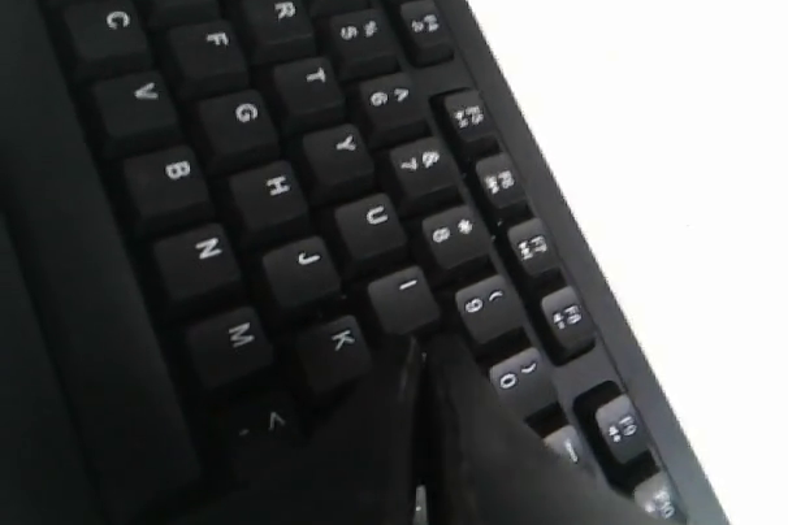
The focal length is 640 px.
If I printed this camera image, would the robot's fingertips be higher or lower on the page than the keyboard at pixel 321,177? lower
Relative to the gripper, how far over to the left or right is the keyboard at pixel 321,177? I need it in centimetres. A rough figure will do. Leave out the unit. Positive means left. +2
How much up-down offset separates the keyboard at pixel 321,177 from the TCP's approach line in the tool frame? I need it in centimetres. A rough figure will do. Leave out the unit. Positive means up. +3
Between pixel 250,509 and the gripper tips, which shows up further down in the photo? pixel 250,509
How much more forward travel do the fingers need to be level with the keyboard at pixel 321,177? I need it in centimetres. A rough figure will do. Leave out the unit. 4
